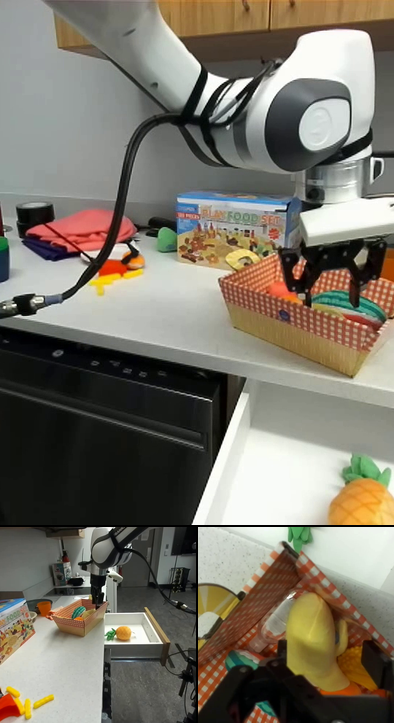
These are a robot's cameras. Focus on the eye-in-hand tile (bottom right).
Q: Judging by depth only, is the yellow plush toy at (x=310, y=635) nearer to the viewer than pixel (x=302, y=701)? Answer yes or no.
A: no
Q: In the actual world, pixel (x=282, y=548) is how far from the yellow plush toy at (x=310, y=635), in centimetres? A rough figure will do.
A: around 7 cm
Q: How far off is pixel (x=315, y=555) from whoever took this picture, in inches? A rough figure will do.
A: around 14 in
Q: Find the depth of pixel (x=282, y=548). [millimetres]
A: around 121 mm
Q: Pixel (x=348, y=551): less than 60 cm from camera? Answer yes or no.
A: yes
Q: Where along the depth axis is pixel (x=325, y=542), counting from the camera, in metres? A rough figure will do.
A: around 0.36 m
